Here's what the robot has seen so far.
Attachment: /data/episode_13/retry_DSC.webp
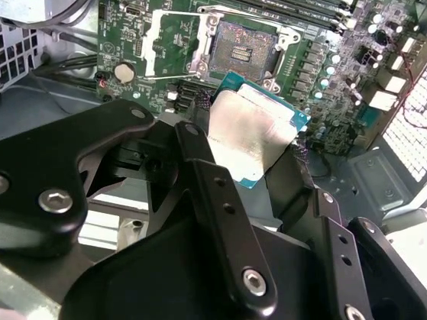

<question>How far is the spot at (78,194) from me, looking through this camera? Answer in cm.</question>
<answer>6.8 cm</answer>
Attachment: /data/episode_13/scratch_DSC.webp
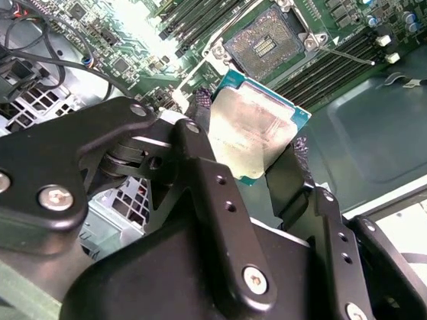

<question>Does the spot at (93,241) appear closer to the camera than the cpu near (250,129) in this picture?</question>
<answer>No</answer>
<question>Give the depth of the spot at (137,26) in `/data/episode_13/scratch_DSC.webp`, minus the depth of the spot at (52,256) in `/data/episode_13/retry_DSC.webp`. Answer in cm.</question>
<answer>21.5 cm</answer>
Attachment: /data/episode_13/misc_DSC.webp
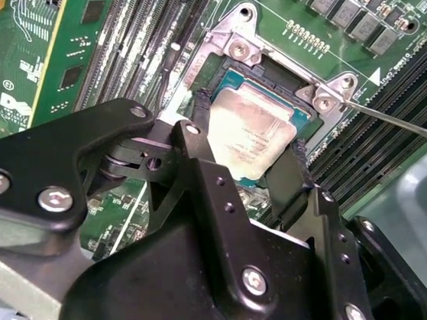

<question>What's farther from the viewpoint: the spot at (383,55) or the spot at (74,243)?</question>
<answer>The spot at (383,55)</answer>
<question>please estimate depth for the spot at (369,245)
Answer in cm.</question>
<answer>10.2 cm</answer>
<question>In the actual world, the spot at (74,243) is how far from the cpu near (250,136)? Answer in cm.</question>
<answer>9.6 cm</answer>
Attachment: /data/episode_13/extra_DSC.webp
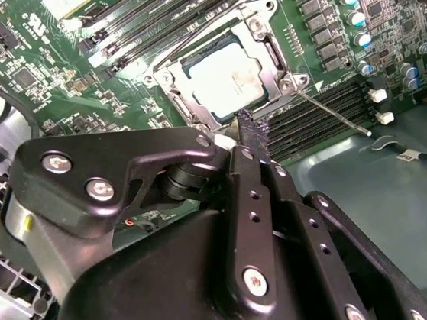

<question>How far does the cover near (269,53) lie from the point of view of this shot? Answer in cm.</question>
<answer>19.7 cm</answer>
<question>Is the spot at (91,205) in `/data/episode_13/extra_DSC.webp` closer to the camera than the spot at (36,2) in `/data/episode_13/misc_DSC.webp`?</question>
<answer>Yes</answer>
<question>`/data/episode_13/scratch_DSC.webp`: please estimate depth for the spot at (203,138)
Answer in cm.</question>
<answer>11.0 cm</answer>
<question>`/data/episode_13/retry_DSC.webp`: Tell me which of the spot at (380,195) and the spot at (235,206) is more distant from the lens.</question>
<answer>The spot at (380,195)</answer>
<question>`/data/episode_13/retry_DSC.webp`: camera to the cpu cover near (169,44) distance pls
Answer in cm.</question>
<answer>30.2 cm</answer>
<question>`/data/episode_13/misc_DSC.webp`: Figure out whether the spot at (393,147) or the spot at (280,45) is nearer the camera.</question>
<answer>The spot at (280,45)</answer>
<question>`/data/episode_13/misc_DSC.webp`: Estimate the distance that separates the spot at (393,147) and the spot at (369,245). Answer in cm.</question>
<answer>7.3 cm</answer>
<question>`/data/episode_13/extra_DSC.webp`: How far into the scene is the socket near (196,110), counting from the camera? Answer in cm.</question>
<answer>21.9 cm</answer>
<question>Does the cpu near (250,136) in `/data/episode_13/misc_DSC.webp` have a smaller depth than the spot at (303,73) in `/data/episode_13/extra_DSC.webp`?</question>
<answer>Yes</answer>
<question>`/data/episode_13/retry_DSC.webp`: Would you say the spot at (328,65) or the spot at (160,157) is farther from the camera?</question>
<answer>The spot at (328,65)</answer>
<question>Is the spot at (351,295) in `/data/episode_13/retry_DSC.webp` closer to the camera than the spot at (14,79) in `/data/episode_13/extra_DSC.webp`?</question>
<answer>Yes</answer>
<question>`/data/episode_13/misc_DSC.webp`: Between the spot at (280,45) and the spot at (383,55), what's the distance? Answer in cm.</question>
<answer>4.6 cm</answer>
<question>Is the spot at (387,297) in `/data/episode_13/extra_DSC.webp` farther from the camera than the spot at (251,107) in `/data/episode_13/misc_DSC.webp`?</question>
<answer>No</answer>
